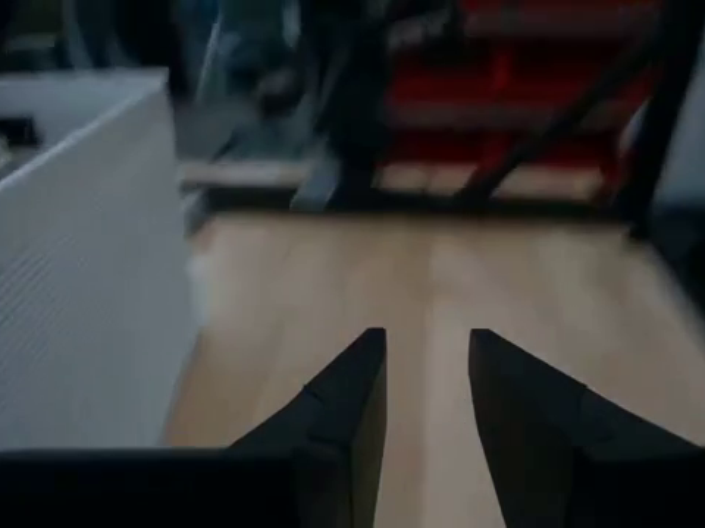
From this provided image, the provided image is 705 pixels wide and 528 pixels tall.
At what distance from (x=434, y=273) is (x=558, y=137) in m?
0.225

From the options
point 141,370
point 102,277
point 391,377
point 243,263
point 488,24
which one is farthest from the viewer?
point 488,24

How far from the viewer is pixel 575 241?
0.557 meters

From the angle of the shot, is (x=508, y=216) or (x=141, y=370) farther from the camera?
(x=508, y=216)

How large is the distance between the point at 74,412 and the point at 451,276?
0.364 metres

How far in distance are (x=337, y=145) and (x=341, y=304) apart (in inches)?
9.42

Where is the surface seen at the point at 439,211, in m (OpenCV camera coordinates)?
(0.117, -0.069, 0.625)

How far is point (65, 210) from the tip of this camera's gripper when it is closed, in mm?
194

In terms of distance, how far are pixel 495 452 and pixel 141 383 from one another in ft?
0.930

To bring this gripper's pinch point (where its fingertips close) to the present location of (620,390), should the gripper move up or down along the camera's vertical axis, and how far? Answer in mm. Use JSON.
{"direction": "down", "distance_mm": 80}

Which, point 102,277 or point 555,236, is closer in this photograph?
point 102,277

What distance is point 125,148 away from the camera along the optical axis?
273 millimetres

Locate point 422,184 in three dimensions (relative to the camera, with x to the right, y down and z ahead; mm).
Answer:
(99, -112, 663)

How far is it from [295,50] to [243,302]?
0.793 ft

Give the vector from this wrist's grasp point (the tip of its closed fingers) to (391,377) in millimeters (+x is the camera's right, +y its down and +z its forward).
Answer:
(14, 72, 276)

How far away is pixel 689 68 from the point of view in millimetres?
462

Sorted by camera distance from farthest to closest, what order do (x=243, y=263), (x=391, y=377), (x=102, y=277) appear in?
(x=243, y=263) → (x=391, y=377) → (x=102, y=277)

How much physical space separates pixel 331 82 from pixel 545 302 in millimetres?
289

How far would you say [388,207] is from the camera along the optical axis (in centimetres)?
64.1

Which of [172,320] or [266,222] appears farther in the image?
[266,222]

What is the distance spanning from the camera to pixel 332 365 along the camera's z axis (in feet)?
0.276

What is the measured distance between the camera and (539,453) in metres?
0.067

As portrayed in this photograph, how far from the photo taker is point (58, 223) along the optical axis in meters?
0.221

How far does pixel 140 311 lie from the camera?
1.001ft

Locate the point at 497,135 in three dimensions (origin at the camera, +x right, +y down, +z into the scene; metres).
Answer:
(0.533, -0.472, 1.714)

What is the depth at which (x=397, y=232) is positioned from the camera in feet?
1.956

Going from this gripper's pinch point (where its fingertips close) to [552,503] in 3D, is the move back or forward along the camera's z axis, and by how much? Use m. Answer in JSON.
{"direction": "back", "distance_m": 0.045}
